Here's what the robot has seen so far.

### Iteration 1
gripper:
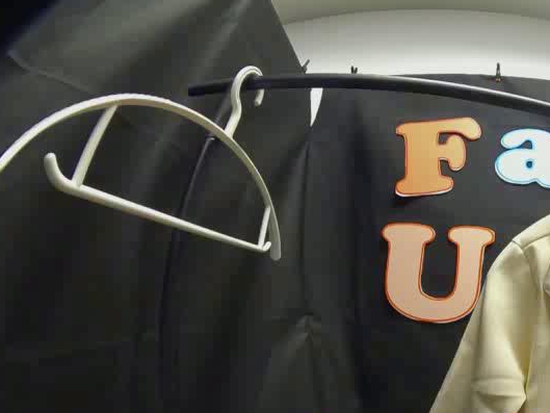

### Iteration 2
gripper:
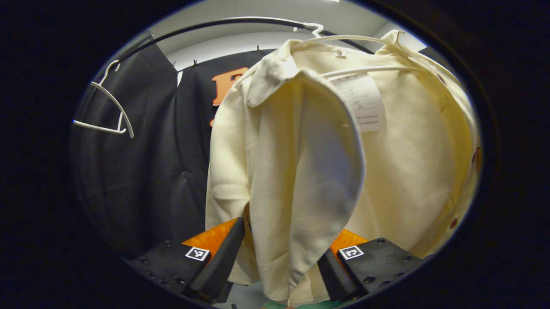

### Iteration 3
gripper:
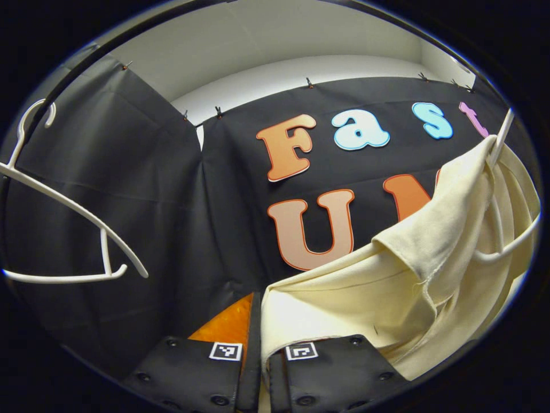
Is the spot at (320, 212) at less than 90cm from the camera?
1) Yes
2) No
1) Yes
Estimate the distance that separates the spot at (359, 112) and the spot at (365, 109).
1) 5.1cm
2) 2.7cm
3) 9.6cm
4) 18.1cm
1) 5.1cm
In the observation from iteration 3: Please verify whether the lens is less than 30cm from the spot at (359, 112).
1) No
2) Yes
1) No
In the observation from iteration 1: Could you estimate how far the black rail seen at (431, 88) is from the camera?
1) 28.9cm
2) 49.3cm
1) 28.9cm
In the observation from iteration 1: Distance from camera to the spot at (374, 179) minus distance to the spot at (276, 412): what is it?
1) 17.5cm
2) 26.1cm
2) 26.1cm
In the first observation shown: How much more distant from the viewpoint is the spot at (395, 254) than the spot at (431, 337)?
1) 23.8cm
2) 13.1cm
2) 13.1cm
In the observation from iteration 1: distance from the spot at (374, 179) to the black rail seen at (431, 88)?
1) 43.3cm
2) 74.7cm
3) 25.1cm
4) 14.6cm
2) 74.7cm
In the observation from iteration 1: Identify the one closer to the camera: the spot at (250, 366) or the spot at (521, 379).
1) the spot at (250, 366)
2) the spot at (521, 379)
2) the spot at (521, 379)
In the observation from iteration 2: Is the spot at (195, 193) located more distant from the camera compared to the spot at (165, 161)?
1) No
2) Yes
2) Yes
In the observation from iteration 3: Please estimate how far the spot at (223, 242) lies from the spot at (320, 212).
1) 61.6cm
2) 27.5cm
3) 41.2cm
3) 41.2cm
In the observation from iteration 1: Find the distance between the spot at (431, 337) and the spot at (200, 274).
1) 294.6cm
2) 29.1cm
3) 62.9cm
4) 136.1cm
3) 62.9cm
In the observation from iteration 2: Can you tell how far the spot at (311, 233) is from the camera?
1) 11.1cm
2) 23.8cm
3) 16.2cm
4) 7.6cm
4) 7.6cm
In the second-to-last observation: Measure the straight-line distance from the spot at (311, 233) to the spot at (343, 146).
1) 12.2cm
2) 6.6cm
2) 6.6cm
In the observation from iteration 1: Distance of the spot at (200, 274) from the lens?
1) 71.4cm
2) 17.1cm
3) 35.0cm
1) 71.4cm
